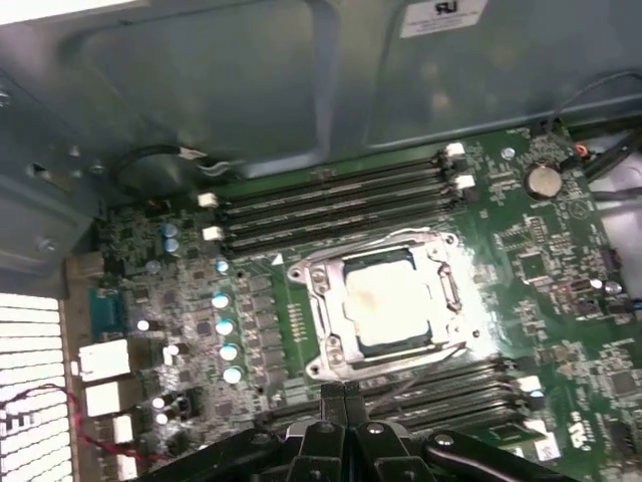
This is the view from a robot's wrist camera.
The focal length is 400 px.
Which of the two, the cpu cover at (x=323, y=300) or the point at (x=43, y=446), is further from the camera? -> It's the cpu cover at (x=323, y=300).
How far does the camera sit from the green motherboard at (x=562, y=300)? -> 23.2 centimetres from the camera.
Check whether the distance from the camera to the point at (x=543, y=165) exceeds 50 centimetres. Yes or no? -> No.
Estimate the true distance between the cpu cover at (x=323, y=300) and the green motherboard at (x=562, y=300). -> Approximately 14.0 centimetres.
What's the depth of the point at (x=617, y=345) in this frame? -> About 22.7 centimetres from the camera.
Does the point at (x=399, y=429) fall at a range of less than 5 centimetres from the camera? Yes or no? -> No.
